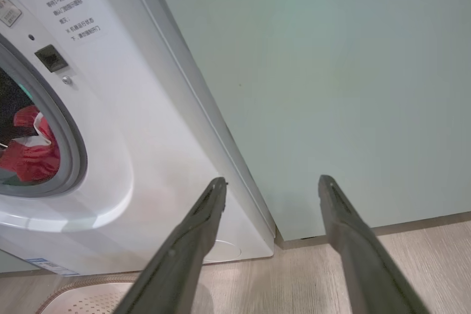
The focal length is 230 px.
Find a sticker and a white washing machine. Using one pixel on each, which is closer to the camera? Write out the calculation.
Sticker: at (39, 261), depth ≈ 53.3 cm
White washing machine: at (80, 53), depth ≈ 19.1 cm
Compare the depths: 19.1 < 53.3
Answer: white washing machine
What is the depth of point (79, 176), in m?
0.335
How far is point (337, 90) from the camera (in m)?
0.229
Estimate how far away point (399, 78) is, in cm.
22.2
